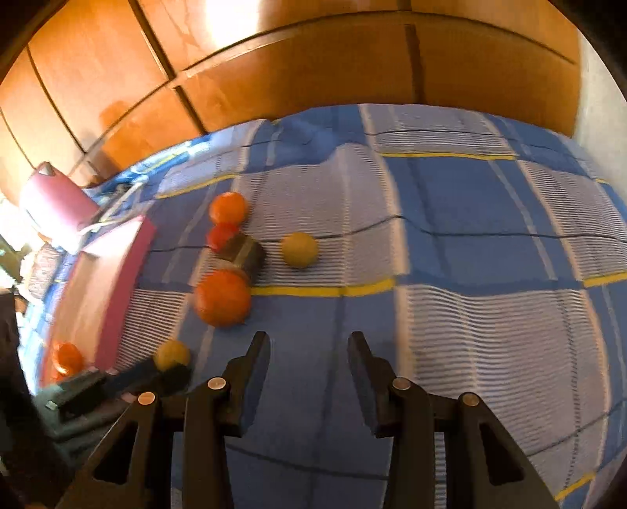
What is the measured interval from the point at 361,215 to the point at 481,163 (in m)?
0.15

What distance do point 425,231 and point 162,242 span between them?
0.898ft

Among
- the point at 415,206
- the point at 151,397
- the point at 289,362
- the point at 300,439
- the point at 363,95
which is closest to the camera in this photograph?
the point at 151,397

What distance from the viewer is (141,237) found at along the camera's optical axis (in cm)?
23.6

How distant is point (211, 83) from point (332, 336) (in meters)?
0.43

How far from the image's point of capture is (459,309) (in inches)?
4.70

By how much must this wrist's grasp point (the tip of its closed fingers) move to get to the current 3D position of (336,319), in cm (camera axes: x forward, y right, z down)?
(1.5, 1.6, -0.8)

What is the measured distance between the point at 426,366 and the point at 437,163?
0.638 ft

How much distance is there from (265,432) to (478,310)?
0.15 m

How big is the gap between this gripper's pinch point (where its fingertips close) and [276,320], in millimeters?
35

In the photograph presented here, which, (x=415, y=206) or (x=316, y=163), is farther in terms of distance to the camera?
(x=316, y=163)

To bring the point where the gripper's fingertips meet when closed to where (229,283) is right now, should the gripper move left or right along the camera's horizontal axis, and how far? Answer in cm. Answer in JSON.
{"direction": "left", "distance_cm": 5.1}

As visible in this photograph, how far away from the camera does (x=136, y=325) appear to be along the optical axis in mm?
187

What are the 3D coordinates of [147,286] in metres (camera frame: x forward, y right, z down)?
(0.213, -0.169, 0.014)

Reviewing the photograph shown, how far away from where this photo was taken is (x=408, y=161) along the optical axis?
0.683 ft

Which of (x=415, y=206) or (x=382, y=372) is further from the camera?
(x=415, y=206)

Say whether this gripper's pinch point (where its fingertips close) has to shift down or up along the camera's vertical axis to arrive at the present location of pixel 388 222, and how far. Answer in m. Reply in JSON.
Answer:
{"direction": "up", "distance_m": 0.071}

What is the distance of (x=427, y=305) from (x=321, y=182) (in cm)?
15.3

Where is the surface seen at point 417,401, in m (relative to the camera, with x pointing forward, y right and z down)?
(0.070, 0.039, 0.045)

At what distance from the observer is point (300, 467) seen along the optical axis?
0.10 m

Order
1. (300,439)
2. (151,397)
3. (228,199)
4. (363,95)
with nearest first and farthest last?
(151,397)
(300,439)
(228,199)
(363,95)

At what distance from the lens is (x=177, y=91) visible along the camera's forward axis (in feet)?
0.96

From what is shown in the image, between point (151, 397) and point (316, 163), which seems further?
point (316, 163)

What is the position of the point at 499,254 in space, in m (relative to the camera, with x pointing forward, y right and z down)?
(0.134, 0.139, -0.014)

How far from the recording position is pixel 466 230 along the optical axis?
0.498 feet

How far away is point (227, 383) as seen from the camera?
0.07 m

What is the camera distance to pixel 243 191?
25.0cm
